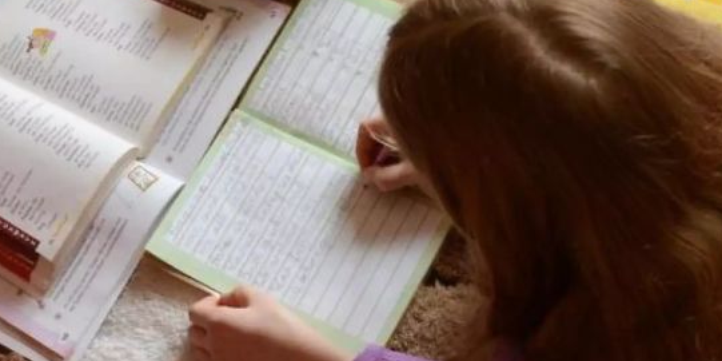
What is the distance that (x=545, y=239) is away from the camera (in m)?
0.51

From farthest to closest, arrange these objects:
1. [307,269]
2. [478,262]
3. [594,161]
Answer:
[307,269]
[478,262]
[594,161]

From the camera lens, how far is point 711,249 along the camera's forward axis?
0.51 m

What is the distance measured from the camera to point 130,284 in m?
0.86

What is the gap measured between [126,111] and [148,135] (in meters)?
0.03

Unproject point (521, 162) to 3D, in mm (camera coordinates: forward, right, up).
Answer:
(490, 71, 8)

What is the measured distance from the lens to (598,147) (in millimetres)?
474

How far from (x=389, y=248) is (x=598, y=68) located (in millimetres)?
388

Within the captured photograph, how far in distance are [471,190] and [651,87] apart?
97 mm

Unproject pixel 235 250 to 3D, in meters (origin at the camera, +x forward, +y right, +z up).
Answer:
(0.85, -0.09, -0.05)

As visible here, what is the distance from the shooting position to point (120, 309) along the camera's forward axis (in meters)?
0.85

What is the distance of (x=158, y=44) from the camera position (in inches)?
35.9

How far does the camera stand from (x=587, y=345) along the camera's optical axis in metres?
0.54

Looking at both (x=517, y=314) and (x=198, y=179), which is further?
(x=198, y=179)

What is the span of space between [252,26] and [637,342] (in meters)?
0.49

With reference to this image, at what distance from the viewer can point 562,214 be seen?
498 millimetres

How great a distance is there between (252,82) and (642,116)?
1.56 feet

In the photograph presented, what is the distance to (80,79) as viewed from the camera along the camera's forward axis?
0.90 m

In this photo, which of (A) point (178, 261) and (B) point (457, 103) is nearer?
(B) point (457, 103)

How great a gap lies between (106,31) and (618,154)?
1.83 feet

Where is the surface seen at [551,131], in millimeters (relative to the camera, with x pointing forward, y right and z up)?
(474, 82, 21)

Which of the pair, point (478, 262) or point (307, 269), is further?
point (307, 269)

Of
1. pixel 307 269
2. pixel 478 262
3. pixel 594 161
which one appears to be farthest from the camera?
pixel 307 269
